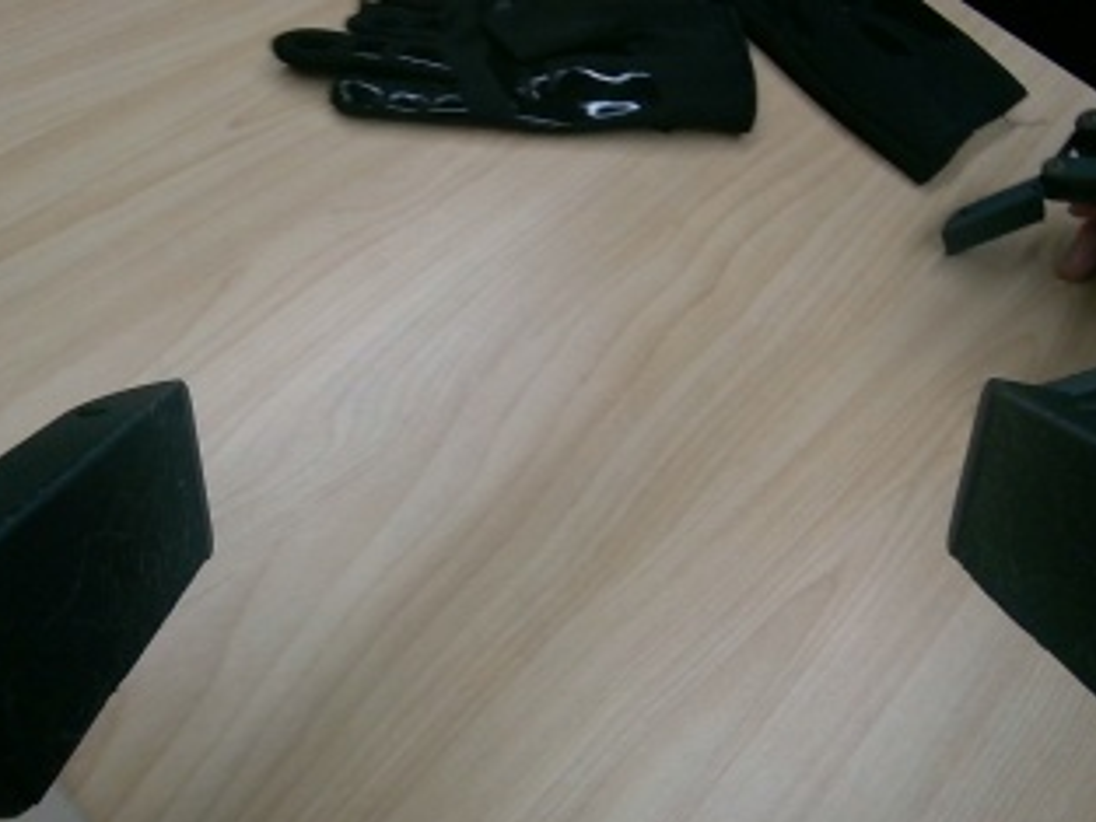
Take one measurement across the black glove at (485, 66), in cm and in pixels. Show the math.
Physical size: about 20.7 cm
Opposite edges: (288, 66), (747, 66)
Size in pixels = 747 - 288 = 459 px
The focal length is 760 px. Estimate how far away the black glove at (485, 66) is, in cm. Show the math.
Depth = focal length * physical size / size in pixels = 760 * 20.7 / 459 = 34.3 cm
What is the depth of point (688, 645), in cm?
25.0
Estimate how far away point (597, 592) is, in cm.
25.3
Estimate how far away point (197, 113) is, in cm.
32.1
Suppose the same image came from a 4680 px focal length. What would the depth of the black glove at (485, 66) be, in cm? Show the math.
Depth = focal length * physical size / size in pixels = 4680 * 20.7 / 459 = 211.1 cm
